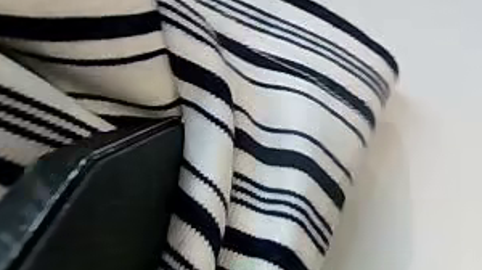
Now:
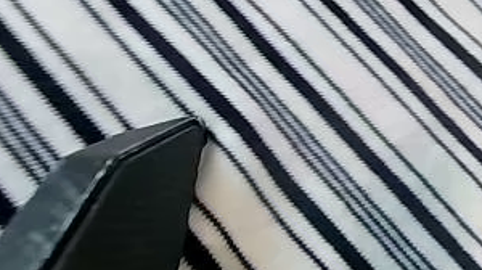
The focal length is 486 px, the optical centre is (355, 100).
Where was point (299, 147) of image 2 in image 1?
moved
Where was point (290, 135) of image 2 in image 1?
moved
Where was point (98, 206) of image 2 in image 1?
on the gripper
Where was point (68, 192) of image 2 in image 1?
on the gripper
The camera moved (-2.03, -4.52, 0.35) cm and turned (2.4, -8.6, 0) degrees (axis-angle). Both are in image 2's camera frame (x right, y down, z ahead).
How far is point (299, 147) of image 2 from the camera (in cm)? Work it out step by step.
Same point in image 1: it moved, so can't triangulate
Estimated depth: about 10.7 cm
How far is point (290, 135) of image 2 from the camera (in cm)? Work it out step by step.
Same point in image 1: it moved, so can't triangulate
Estimated depth: about 10.7 cm
